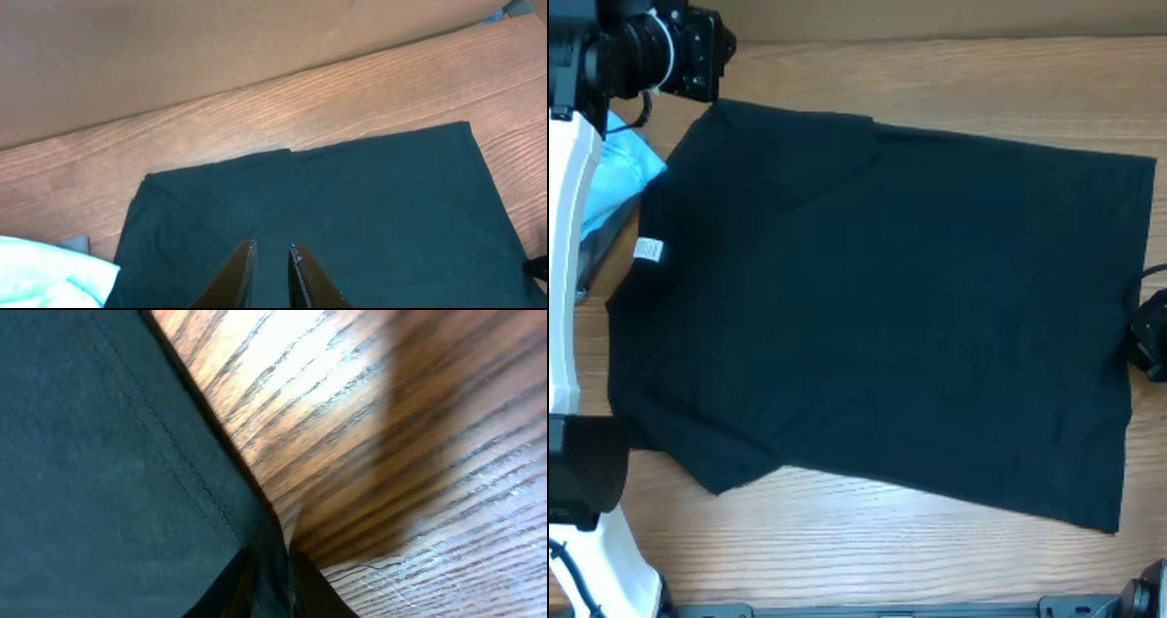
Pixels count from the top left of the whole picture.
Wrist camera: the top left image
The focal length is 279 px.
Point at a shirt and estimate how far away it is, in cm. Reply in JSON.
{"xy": [342, 214], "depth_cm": 43.2}
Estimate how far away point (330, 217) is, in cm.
42.8
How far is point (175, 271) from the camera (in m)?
0.362
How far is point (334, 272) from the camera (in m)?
0.399
